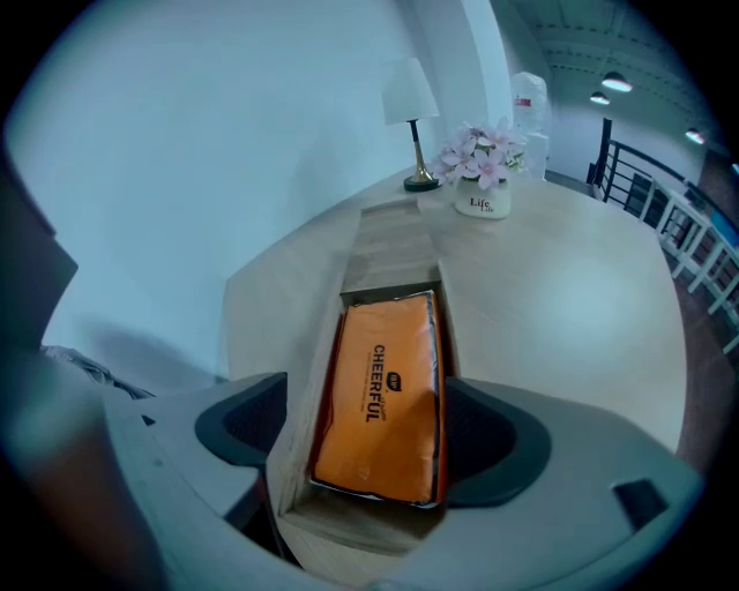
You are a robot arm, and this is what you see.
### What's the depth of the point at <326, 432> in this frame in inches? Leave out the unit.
4.0

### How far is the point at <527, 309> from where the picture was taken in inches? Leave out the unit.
7.1

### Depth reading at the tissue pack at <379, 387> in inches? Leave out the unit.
4.3

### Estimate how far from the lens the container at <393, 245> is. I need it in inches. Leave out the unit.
8.6

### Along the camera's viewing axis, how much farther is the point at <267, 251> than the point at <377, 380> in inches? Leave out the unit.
16.6

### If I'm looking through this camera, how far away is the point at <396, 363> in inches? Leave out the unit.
4.6

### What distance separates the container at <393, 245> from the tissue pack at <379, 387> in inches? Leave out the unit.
6.6

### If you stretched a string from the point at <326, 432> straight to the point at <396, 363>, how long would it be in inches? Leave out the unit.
2.8

